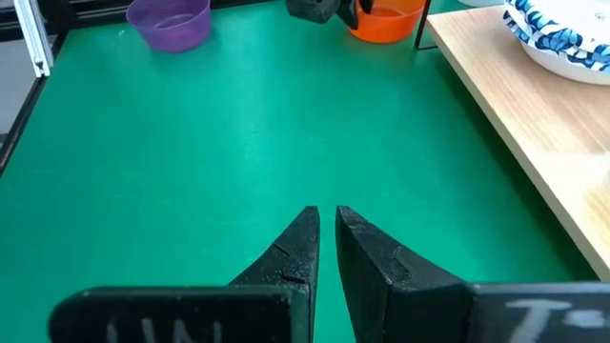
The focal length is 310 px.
Input: In this picture, how far from the camera is pixel column 498, row 262?
(A) 517mm
(B) 1034mm
(C) 259mm
(D) 2069mm
Output: (C)
Input: Which is nearer to the camera, would you say: pixel column 70, row 279 or pixel column 278, row 133?
(A) pixel column 278, row 133
(B) pixel column 70, row 279
Output: (B)
Input: What's the camera's distance to pixel column 83, row 218?
(A) 307mm
(B) 194mm
Output: (A)
Input: From where this photo was taken, how far away is pixel column 354, row 184?
(A) 309mm
(B) 450mm
Output: (A)
Input: What depth would a depth sensor at the camera report for pixel column 300, row 163?
(A) 328mm
(B) 686mm
Output: (A)
Input: What depth does the camera see pixel column 427, row 182 at?
(A) 191mm
(B) 306mm
Output: (B)
Input: Calculate the distance from pixel column 83, row 218 to pixel column 70, row 279.
(A) 61mm
(B) 30mm
(C) 127mm
(D) 263mm
Output: (A)
